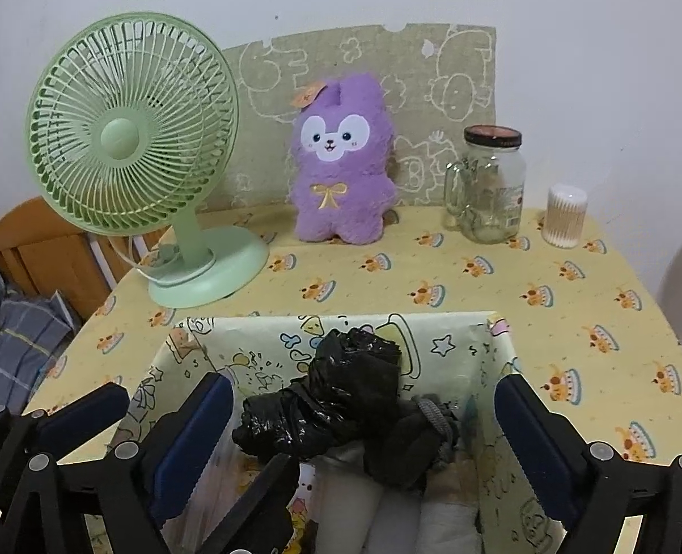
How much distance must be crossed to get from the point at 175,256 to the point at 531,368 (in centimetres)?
42.4

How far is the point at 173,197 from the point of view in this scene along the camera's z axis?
0.983 feet

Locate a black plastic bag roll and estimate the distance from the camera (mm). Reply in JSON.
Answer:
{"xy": [333, 402], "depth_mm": 166}

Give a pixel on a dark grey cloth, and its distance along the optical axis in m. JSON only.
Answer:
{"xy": [416, 437], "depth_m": 0.173}

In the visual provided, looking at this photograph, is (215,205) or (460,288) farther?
(215,205)

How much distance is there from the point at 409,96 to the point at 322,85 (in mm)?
120

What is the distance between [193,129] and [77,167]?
11.3cm

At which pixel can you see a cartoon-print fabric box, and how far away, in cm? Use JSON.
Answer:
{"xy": [342, 318], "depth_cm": 18.7}

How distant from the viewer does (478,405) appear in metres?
0.178

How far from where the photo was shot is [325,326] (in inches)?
7.42

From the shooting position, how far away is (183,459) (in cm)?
7.4

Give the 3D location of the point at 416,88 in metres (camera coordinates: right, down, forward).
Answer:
(0.101, -0.260, 0.424)

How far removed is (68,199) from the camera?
0.247m

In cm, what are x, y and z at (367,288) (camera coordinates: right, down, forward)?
(2.8, 1.3, 36.7)

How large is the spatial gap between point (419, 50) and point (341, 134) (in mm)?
168

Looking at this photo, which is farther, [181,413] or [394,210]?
[394,210]

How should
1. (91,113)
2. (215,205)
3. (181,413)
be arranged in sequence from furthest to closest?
1. (215,205)
2. (91,113)
3. (181,413)

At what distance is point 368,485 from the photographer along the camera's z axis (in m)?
0.170

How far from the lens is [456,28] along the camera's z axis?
1.188 ft

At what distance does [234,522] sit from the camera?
72 mm
